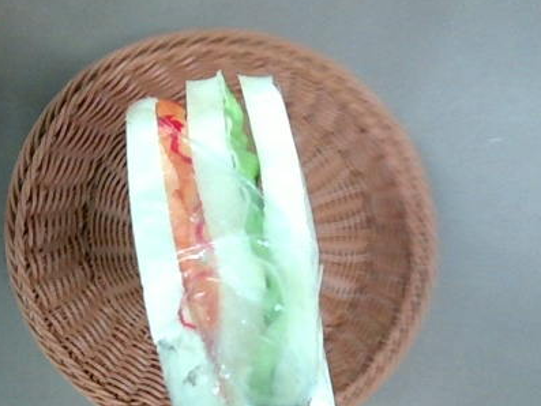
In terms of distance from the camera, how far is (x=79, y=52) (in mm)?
397

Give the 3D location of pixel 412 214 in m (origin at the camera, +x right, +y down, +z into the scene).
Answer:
(0.093, 0.008, 0.341)

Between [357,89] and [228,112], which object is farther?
[357,89]

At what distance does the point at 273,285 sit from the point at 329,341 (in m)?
0.292

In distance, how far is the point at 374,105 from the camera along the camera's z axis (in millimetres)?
334

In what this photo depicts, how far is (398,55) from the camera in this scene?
0.380 m

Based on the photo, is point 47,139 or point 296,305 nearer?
point 296,305

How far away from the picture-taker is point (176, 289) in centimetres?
12.5

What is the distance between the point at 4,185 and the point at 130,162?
32.4 centimetres

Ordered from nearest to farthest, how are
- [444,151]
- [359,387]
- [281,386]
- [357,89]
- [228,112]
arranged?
[281,386]
[228,112]
[357,89]
[359,387]
[444,151]

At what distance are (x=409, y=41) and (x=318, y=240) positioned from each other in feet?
0.519

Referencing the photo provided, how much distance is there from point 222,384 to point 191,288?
23 millimetres

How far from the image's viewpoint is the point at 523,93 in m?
0.377

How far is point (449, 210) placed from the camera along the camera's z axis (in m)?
0.397

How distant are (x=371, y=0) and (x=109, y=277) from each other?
0.926 ft

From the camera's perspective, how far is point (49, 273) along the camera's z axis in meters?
0.387

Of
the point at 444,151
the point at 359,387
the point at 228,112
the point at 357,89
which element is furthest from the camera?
the point at 444,151

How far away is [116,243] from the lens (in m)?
0.404

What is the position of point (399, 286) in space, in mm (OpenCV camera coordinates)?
(89, 58, 358)

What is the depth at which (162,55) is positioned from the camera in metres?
0.338

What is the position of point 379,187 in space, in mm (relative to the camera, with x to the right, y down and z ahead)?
(76, -11, 364)

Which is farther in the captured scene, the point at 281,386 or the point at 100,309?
the point at 100,309

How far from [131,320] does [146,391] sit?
0.055 meters
